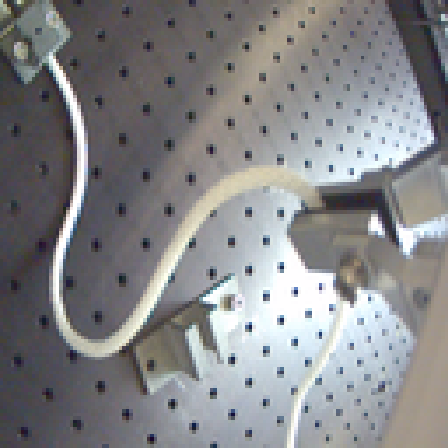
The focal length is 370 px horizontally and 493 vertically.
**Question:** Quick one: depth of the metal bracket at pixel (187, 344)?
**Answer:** Looking through the camera, the metal bracket at pixel (187, 344) is about 23.4 centimetres away.

